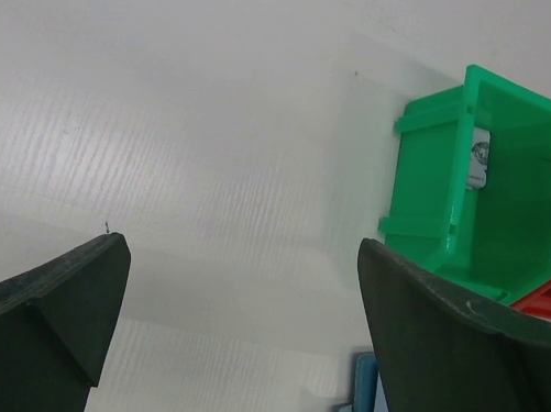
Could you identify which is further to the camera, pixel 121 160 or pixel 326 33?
pixel 326 33

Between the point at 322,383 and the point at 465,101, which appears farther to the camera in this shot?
the point at 322,383

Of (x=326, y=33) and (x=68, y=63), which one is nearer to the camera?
(x=68, y=63)

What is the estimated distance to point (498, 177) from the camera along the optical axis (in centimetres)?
40.7

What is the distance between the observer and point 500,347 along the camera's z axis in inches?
2.51

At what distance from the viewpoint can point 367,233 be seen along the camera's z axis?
370 mm

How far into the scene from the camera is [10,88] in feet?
0.858

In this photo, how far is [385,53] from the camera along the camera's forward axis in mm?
382

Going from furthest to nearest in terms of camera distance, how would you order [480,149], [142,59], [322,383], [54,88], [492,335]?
1. [480,149]
2. [322,383]
3. [142,59]
4. [54,88]
5. [492,335]

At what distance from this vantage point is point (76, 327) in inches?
4.16

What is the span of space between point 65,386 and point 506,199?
1.295ft

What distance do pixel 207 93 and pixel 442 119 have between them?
18.0cm

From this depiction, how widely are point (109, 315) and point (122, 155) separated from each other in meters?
0.182

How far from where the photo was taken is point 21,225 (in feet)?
0.864

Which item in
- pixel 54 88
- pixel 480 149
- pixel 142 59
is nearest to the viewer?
pixel 54 88

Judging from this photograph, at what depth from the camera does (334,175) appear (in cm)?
35.8

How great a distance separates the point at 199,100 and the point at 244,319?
0.544 ft

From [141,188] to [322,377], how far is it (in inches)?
8.13

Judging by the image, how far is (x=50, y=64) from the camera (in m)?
0.271

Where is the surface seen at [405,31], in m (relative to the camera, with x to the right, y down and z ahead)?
(0.118, -0.159, 0.392)

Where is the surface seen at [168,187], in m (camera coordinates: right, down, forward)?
(-0.076, -0.013, 0.302)

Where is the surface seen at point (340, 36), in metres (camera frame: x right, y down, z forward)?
(0.055, -0.143, 0.363)

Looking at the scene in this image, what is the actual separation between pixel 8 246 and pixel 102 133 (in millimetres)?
93
